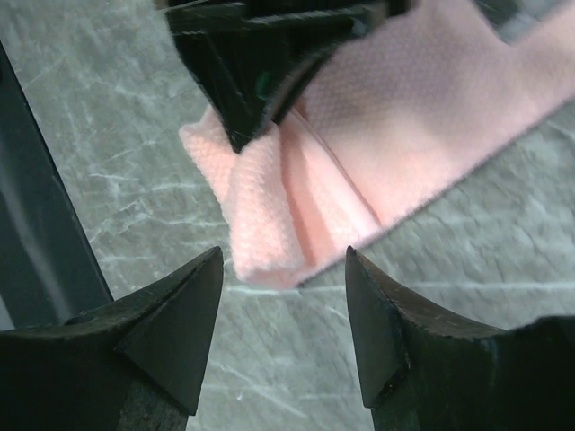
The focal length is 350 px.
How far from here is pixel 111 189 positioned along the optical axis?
11.45 inches

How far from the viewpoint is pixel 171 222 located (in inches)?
10.83

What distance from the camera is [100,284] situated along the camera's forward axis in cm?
30.0

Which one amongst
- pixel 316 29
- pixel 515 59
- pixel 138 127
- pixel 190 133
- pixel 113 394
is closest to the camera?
pixel 113 394

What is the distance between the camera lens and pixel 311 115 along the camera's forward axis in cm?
23.1

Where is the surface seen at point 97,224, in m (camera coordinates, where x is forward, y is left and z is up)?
(0.298, 0.168, -0.009)

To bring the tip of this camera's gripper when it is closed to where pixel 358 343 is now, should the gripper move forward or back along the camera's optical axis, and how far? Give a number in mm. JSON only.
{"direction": "back", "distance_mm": 32}

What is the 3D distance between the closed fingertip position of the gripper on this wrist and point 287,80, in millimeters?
82

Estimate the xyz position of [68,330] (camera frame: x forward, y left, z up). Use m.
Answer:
(0.065, 0.042, -0.022)

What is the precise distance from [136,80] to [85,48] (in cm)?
6.0

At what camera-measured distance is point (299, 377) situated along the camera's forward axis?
250 mm

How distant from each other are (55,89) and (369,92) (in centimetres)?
27.0

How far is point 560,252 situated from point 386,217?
9.7 cm

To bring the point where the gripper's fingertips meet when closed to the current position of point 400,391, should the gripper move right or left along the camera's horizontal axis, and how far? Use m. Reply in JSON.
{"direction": "right", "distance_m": 0.026}

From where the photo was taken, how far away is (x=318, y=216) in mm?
229

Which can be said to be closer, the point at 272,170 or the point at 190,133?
the point at 272,170

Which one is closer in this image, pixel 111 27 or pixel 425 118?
pixel 425 118

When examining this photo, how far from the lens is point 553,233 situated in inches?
7.77

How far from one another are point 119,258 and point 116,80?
0.145 metres

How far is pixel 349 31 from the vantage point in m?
0.130

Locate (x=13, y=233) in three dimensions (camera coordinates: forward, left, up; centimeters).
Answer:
(32.3, 26.0, -1.9)

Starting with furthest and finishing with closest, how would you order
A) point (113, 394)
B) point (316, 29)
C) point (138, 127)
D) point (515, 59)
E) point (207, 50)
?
point (138, 127), point (515, 59), point (207, 50), point (316, 29), point (113, 394)

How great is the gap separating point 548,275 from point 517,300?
0.022 m

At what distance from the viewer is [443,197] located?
214 millimetres

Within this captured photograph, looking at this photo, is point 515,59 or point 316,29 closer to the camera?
point 316,29

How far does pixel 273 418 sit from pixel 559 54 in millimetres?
295

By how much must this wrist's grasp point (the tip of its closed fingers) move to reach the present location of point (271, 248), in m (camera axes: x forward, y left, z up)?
(0.031, 0.006, 0.001)
